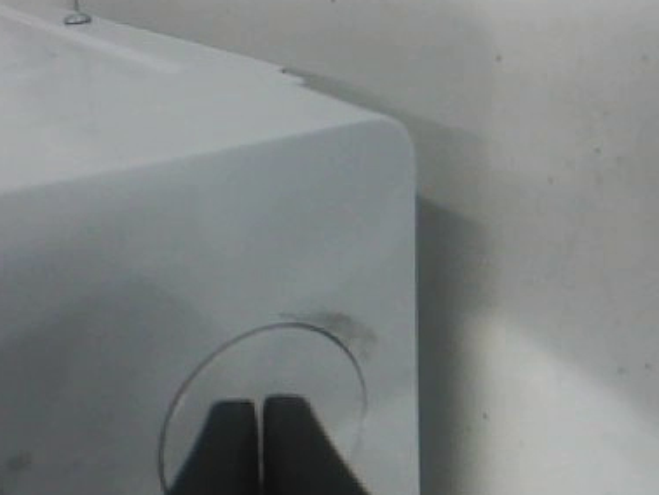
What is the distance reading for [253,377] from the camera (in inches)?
4.87

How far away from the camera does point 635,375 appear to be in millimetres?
125

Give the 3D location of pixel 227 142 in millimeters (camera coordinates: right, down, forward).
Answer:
(-14, -14, 118)

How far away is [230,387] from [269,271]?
0.017 m

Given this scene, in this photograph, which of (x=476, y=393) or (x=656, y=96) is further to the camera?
(x=476, y=393)

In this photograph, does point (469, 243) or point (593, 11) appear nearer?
point (593, 11)

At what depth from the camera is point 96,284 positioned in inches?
4.25

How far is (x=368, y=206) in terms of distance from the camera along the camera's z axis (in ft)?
0.421

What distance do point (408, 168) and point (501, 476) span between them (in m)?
0.059

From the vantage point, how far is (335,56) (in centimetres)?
17.4

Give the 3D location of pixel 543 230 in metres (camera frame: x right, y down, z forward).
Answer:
(0.032, -0.003, 0.135)

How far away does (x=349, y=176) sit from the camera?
125mm

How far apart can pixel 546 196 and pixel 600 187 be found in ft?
0.034

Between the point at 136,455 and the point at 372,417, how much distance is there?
3.9cm

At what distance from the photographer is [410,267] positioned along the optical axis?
136mm

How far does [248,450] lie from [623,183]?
6.0 centimetres

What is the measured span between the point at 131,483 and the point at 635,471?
0.231ft

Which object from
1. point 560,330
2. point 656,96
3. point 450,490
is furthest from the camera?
point 450,490

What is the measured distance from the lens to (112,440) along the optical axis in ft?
0.381

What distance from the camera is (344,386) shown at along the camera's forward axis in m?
0.135

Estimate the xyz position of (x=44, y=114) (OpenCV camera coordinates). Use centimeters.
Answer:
(-4.7, -2.2, 14.0)

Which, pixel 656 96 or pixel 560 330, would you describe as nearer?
pixel 656 96

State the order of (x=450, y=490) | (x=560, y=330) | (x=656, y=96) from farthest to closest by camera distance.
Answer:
(x=450, y=490), (x=560, y=330), (x=656, y=96)
